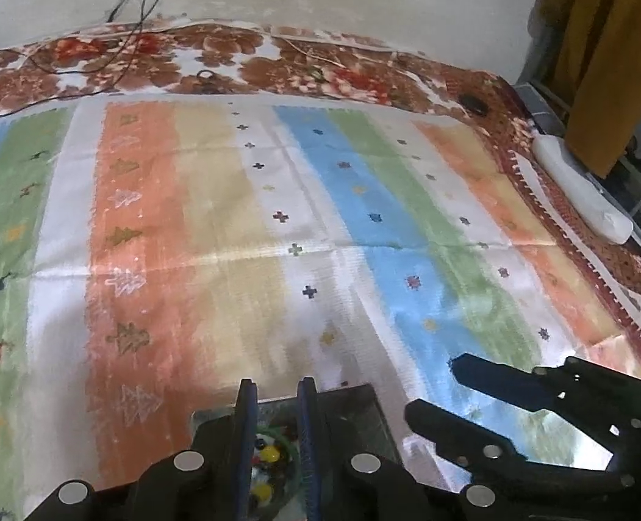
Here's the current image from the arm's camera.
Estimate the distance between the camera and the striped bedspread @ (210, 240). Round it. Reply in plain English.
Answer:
Close to 41 centimetres.
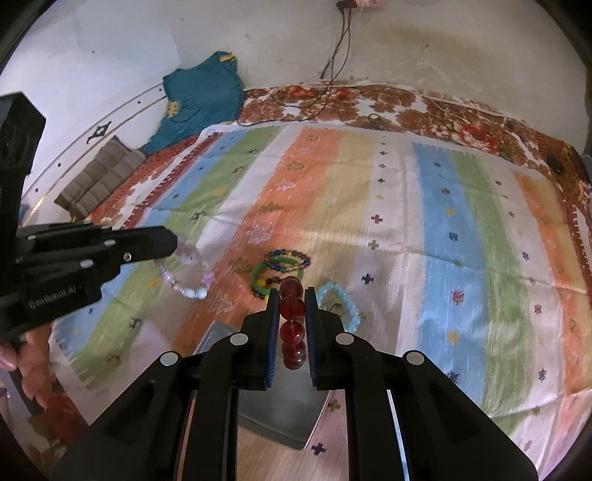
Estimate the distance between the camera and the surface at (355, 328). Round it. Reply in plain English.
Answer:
Close to 26 centimetres.
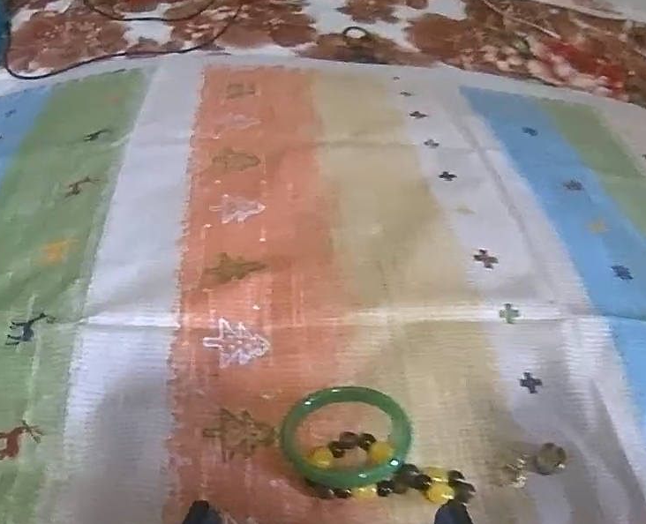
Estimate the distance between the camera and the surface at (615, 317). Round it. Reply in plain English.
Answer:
Close to 39 centimetres.
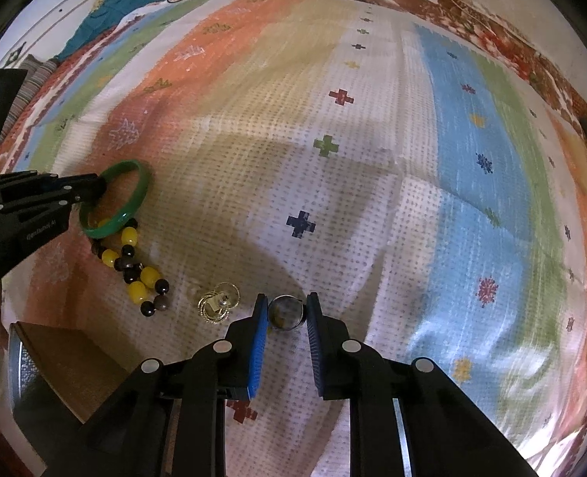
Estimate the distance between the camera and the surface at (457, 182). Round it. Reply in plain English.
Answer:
Close to 15 centimetres.
